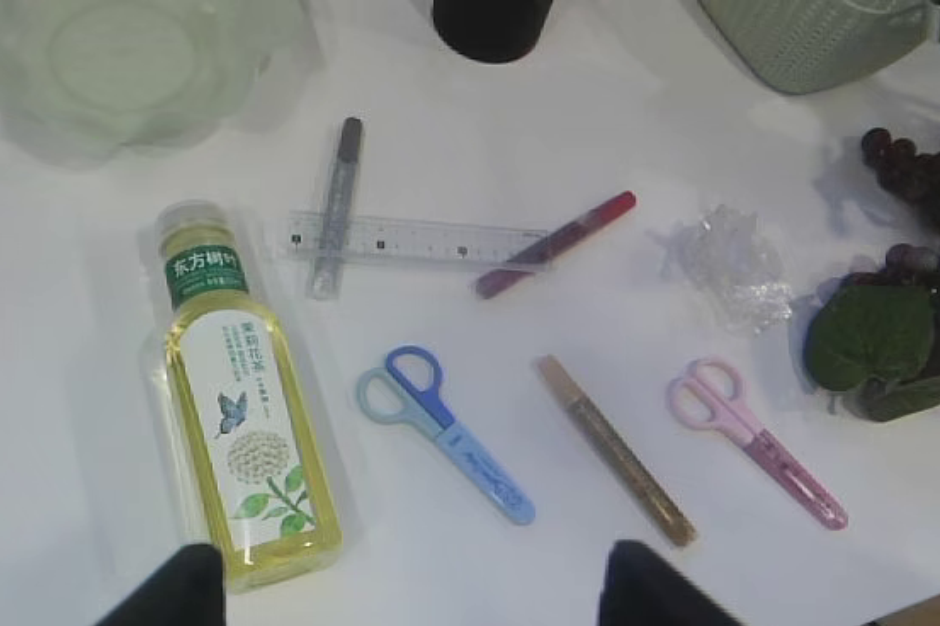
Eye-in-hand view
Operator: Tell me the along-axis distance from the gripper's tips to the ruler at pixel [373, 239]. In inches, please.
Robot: around 15.8 in
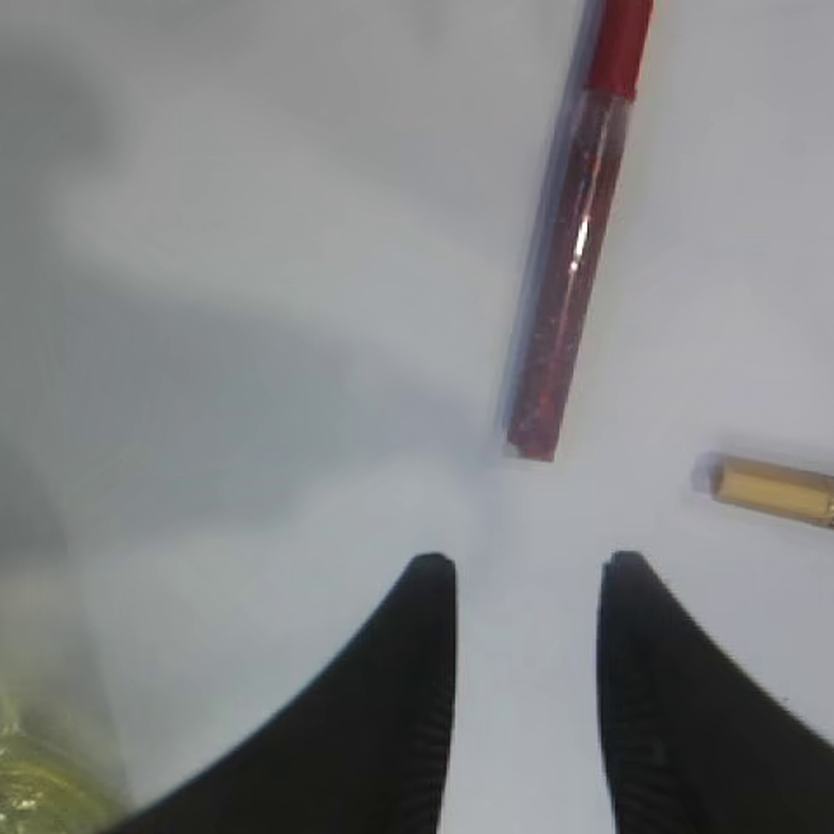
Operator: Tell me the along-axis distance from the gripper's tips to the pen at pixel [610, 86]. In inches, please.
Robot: around 4.9 in
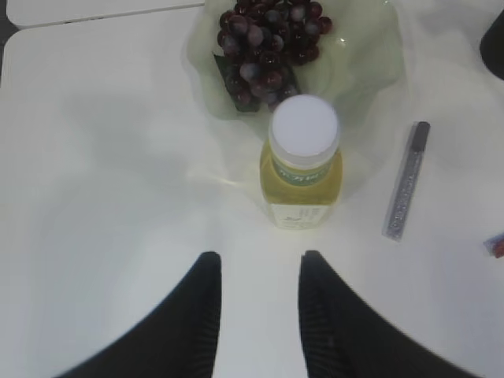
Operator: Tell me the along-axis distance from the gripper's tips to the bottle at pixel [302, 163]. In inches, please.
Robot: around 4.2 in
